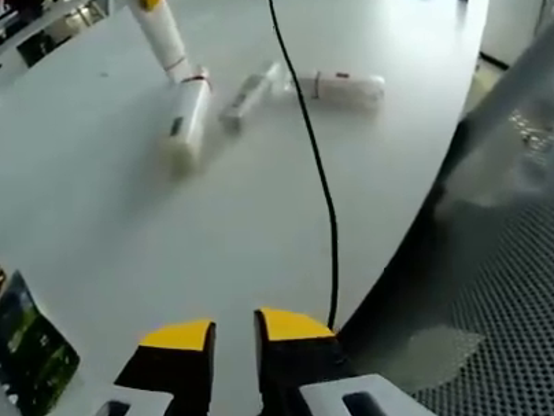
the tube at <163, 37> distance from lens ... 32.9 centimeters
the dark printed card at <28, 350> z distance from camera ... 18.3 centimeters
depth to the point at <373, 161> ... 27.4 centimeters
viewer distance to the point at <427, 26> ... 44.2 centimeters
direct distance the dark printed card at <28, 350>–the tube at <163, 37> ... 42.2 centimeters
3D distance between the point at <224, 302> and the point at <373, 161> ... 18.8 centimeters
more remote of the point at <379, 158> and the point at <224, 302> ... the point at <379, 158>
